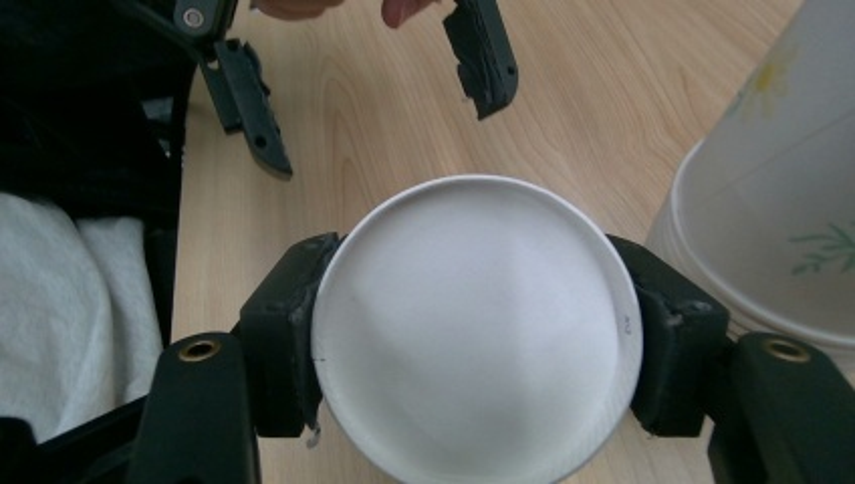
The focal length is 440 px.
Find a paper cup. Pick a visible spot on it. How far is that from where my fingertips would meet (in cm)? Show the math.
Where the fingertips would meet: pixel (461, 267), depth ≈ 11.2 cm
Paper cup: pixel (476, 333), depth ≈ 7.7 cm
Forward = object depth - fingertip depth = 7.7 - 11.2 = -3.5 cm
Right of the fingertips ≈ 0.0 cm
Down from the fingertips ≈ 1.0 cm
Distance = sqrt(forward^2 + right^2 + down^2) = sqrt((-3.5)^2 + 0.0^2 + 1.0^2) = 3.6 cm
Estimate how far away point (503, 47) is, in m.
0.150
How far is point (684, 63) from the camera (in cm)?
28.1
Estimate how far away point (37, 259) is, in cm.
28.7
